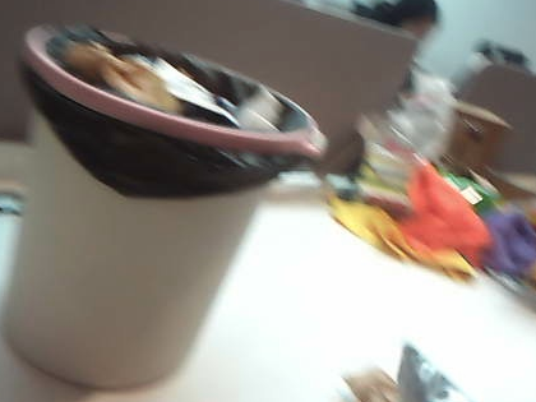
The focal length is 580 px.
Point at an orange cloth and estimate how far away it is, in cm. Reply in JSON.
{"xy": [443, 222], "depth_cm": 100.7}
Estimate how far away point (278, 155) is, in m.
0.429
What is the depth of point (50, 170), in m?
0.443
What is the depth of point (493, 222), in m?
1.041
